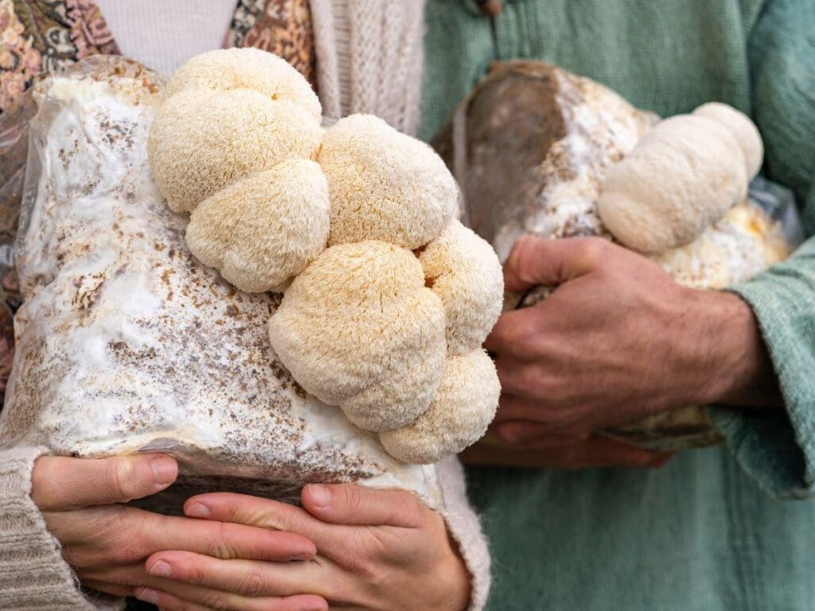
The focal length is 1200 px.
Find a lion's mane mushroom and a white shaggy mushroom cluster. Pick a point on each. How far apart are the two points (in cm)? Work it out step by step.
Lion's mane mushroom: pixel (364, 333), depth ≈ 48.5 cm
White shaggy mushroom cluster: pixel (337, 247), depth ≈ 49.9 cm
Difference across the image ≈ 3.7 cm
Depth difference = 49.9 - 48.5 = 1.4 cm
Total distance = sqrt(difference across the image^2 + depth difference^2) = sqrt(3.7^2 + 1.4^2) = 4.0 cm
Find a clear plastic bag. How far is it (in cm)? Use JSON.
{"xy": [557, 192], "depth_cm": 65.8}
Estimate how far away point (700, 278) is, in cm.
68.3
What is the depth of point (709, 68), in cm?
78.2
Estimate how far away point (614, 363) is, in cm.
66.0
